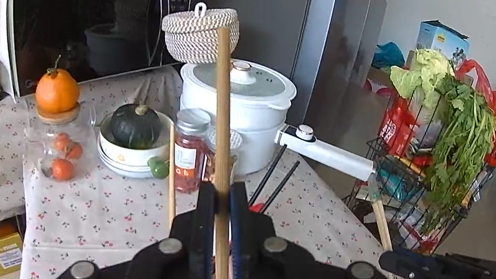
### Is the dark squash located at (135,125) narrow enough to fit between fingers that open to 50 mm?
No.

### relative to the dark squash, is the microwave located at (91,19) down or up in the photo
Up.

